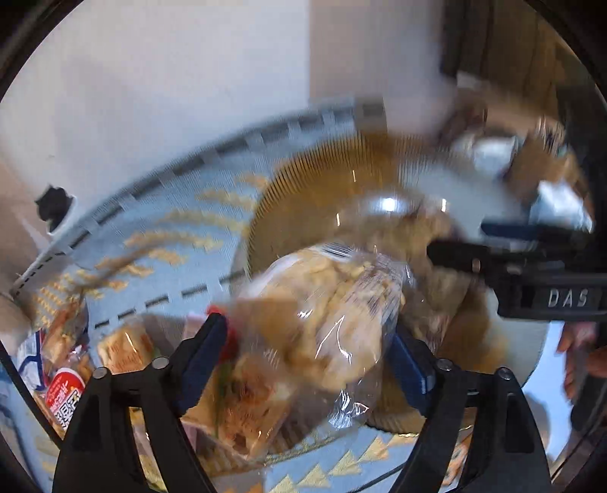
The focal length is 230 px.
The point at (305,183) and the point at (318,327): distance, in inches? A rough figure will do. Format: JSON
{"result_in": 6}
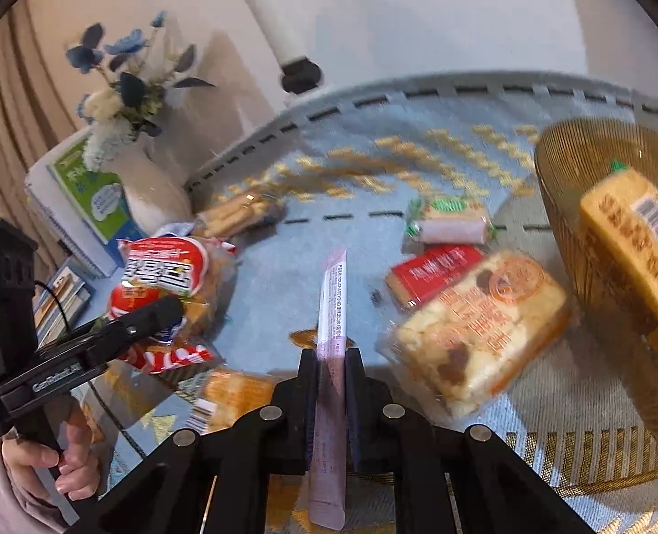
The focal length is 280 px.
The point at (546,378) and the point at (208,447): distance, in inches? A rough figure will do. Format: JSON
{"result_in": 6}
